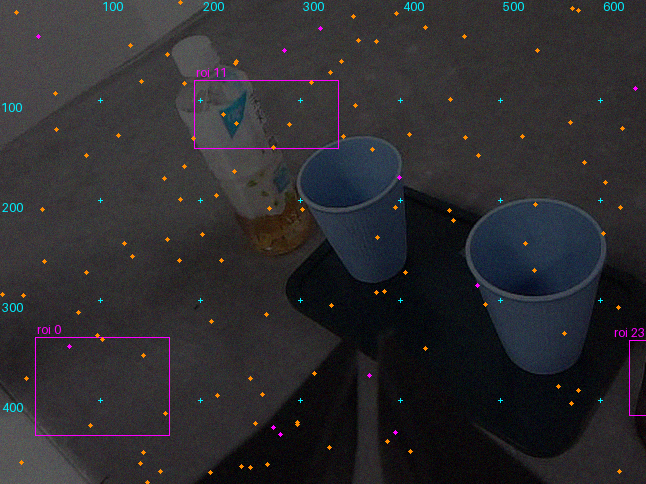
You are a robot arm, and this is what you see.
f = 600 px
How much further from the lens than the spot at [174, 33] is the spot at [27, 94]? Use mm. 372 millimeters.
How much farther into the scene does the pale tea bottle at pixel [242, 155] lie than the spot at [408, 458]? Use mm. 401 millimeters.
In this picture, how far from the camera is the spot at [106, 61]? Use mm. 1435 millimeters.
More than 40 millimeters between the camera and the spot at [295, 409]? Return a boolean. True
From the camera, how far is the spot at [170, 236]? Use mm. 633 millimeters.
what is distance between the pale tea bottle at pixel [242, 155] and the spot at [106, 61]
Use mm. 1105 millimeters.
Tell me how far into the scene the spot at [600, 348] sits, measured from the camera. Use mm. 415 millimeters.
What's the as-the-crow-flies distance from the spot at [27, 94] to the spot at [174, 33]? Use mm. 545 millimeters.
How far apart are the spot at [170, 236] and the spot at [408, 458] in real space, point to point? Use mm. 573 millimeters.
